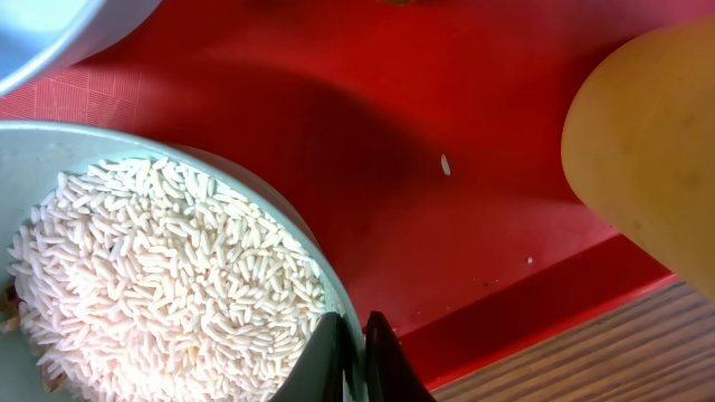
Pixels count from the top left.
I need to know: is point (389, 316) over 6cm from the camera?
Yes.
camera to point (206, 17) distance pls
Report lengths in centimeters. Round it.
~9cm.
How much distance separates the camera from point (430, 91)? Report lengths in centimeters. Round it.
~11cm.
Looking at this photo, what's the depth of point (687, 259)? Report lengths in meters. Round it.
~0.07m.
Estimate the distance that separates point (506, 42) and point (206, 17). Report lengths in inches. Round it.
~3in.
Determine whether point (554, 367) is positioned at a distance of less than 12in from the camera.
Yes.
